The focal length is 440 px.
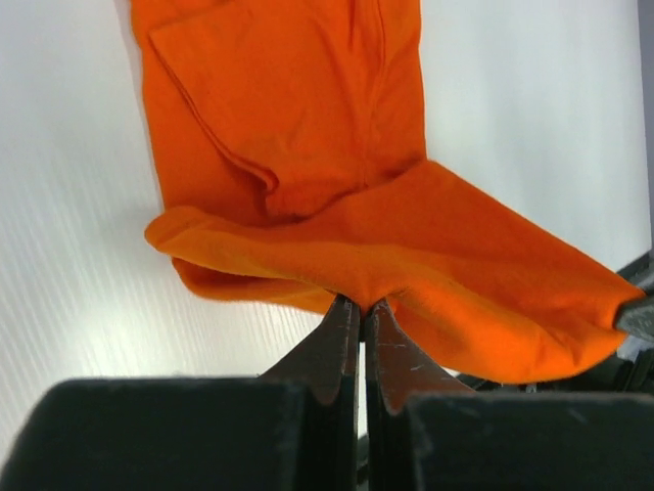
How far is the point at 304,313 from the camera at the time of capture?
0.34 metres

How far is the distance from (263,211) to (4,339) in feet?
0.52

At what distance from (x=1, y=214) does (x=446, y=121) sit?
33.2 centimetres

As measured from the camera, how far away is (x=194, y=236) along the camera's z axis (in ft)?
0.73

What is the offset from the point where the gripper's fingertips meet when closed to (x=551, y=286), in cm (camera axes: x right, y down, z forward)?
(11.1, 0.3, 8.4)

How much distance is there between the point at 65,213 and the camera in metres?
0.26

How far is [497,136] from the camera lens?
0.43 meters

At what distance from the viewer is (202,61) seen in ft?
0.93

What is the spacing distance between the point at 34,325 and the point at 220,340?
0.10 m

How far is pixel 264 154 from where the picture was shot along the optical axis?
0.31 metres

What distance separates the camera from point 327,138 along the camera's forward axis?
0.33 metres

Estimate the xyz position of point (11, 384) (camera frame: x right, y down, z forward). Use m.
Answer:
(-0.169, 0.075, 0.249)

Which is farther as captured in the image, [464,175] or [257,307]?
[464,175]

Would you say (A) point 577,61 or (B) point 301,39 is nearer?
(B) point 301,39

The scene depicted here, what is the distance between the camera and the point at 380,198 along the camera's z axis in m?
0.32

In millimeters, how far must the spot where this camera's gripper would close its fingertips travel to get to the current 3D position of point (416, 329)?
40

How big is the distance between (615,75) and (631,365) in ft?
1.21

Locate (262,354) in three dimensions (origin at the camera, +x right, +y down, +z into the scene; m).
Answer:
(-0.046, 0.078, 0.321)

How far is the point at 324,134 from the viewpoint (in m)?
0.33

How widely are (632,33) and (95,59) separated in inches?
25.50

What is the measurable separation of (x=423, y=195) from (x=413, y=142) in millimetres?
72

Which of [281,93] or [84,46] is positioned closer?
[84,46]

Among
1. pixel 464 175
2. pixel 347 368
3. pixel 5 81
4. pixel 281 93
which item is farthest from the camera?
pixel 464 175

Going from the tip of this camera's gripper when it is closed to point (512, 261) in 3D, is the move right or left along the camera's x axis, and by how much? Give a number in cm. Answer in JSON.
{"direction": "right", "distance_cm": 10.0}

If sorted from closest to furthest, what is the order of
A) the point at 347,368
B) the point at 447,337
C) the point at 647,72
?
the point at 347,368 → the point at 447,337 → the point at 647,72

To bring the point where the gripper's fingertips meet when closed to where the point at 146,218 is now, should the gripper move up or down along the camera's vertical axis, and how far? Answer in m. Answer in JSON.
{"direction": "up", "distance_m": 0.036}

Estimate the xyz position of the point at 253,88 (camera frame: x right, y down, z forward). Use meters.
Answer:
(-0.049, -0.106, 0.302)
